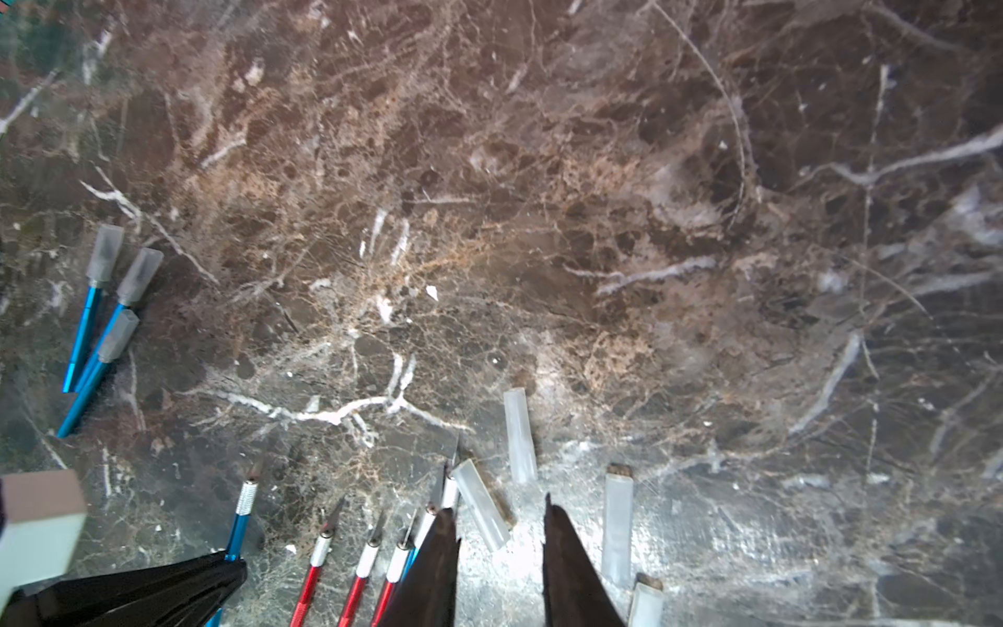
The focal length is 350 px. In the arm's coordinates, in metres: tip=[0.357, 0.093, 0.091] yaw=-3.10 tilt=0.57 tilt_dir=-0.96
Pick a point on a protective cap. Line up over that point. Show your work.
Protective cap: pixel (144, 266)
Spot straight below the gripper: (552, 437)
Error right in the picture ≈ -0.287 m
Error up in the picture ≈ 0.088 m
Picture right, in the arm's axes = (cos(yaw), sin(yaw)) = (cos(-3.10), sin(-3.10)) = (-0.999, -0.042)
Picture up, in the arm's axes = (-sin(yaw), cos(yaw)) = (0.042, -0.999)
Move = error right × picture right + error up × picture up = -0.287 × (-0.999, -0.042) + 0.088 × (0.042, -0.999) = (0.290, -0.076) m
New position = tip + move = (0.357, 0.093) + (0.290, -0.076) = (0.647, 0.017) m
Distance to move = √(0.290² + (-0.076)²) = 0.300 m
Already lined up (within 0.02 m)? 0.300 ≥ 0.02, so no
